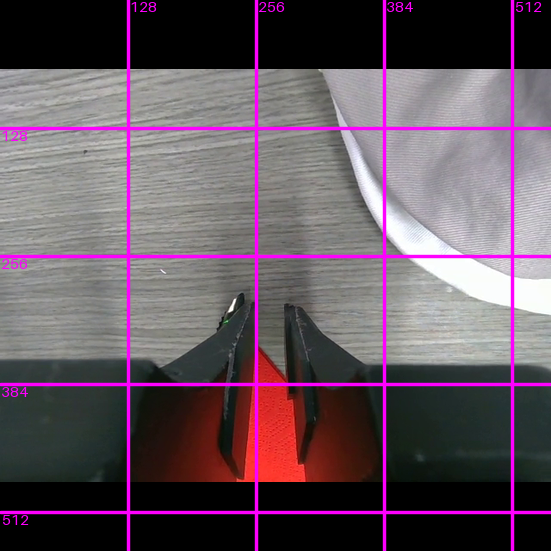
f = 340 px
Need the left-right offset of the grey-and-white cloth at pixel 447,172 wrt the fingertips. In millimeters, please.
56 mm to the right.
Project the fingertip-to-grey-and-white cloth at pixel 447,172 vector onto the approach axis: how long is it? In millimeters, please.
About 10 mm.
